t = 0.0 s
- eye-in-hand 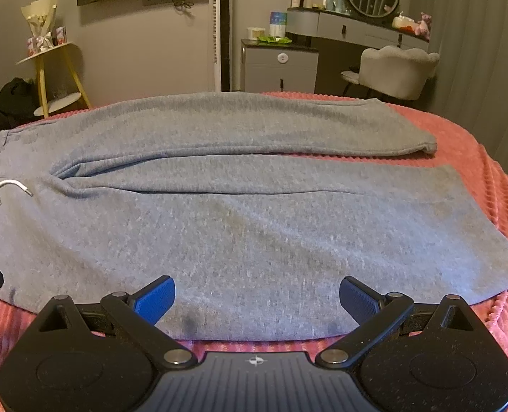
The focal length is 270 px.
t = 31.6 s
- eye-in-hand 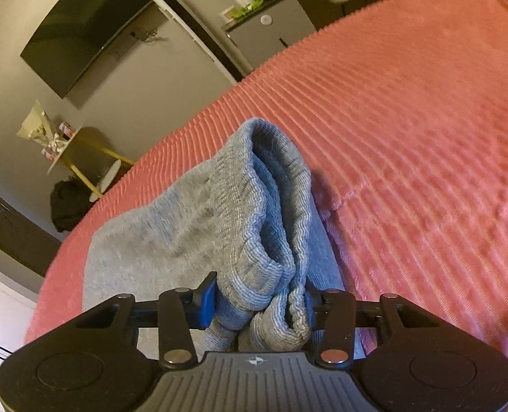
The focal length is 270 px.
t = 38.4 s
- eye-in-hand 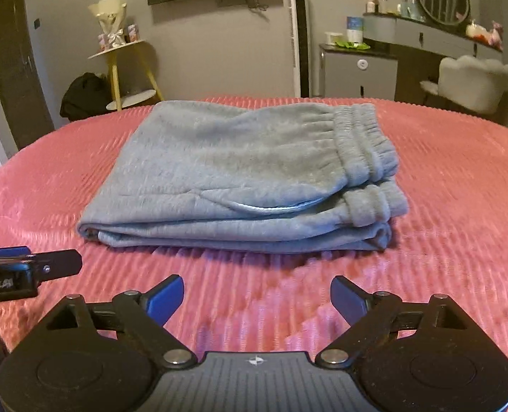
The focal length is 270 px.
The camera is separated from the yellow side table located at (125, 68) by 1.73 m.
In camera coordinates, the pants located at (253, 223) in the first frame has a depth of 0.27 m.
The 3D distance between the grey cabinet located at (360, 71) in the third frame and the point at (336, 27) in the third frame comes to 0.45 m.
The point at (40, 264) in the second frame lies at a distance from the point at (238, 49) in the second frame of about 2.98 m.
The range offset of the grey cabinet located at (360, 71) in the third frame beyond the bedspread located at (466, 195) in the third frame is 0.94 m.
